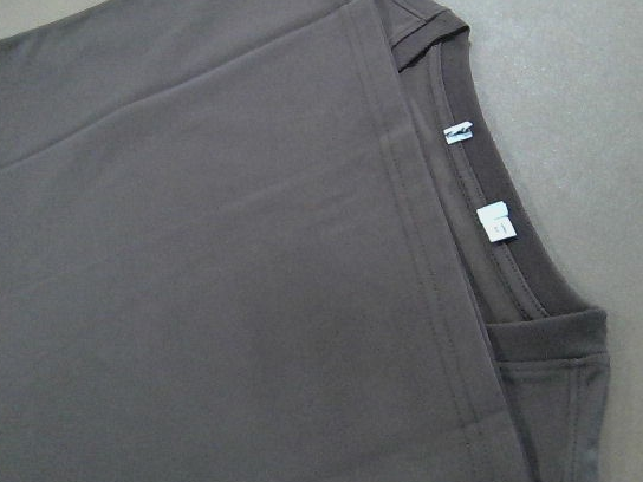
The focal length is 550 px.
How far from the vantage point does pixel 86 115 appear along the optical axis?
0.40 m

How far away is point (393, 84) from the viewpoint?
0.31 m

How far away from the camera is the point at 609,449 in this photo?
209mm

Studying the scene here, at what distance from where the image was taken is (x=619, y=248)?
0.767ft

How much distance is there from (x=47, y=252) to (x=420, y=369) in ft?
0.85

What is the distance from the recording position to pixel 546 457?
0.22 m

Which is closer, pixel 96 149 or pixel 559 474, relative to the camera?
pixel 559 474

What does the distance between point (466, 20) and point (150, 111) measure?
21.3 centimetres

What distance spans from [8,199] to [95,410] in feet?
0.60

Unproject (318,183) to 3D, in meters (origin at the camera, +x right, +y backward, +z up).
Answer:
(-0.002, -0.305, 0.032)

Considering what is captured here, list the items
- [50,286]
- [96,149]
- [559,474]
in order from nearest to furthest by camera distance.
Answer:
1. [559,474]
2. [50,286]
3. [96,149]

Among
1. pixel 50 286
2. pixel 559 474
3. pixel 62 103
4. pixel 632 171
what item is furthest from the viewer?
pixel 62 103

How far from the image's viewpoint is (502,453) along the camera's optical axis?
0.729 feet

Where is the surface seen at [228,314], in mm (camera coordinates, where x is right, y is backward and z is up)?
(-50, -296, -40)

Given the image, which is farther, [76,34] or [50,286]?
[76,34]

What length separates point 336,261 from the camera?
28.3 cm

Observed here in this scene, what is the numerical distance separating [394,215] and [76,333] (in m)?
0.20

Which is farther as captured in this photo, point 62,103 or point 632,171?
point 62,103

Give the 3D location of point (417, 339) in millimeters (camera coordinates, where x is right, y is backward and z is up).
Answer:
(45, -252, -46)

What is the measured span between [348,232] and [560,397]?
127 millimetres

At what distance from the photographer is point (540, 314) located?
0.773ft

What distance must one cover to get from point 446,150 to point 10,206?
30.8cm

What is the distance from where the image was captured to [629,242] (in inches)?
9.17
